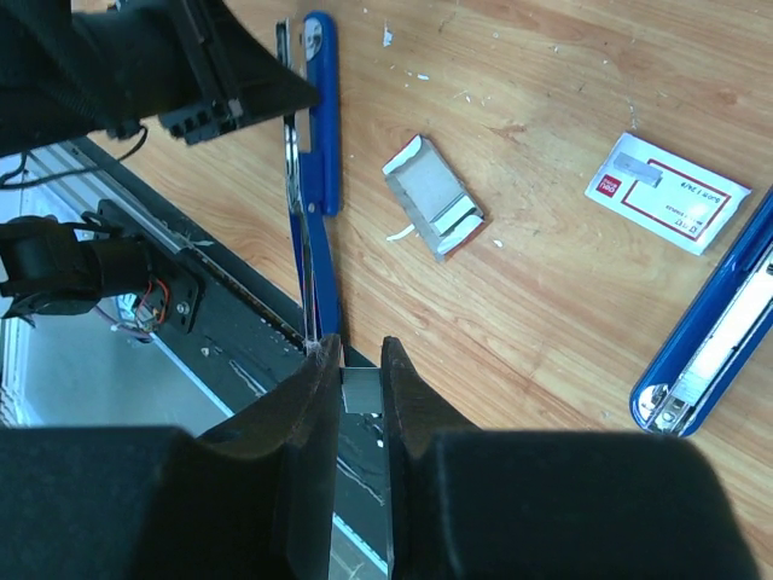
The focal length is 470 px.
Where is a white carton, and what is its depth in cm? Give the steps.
Position in the image: (683, 202)
Edge pixels: (606, 159), (724, 223)
Span in the image = sqrt((724 - 606)^2 + (223 - 159)^2) = 134 px
Real span: about 6.6 cm
Distance from the camera = focal length * real span / span in the image = 470 * 6.6 / 134 = 23.1 cm
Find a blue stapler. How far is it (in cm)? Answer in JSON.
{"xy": [728, 319], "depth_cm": 22.8}
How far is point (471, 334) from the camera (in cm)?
33.5
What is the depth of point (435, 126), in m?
0.32
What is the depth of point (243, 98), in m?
0.30
